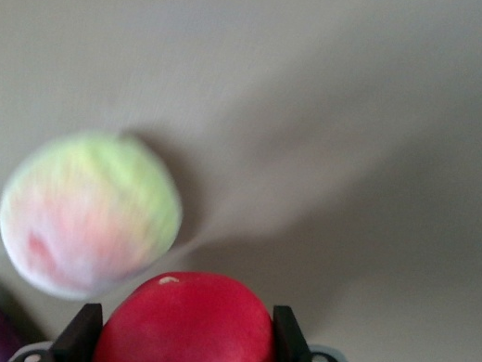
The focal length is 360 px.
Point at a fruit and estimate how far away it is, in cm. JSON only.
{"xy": [187, 343], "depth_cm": 11.0}
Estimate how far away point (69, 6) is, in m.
0.186
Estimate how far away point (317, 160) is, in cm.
18.2
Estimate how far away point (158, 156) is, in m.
0.193
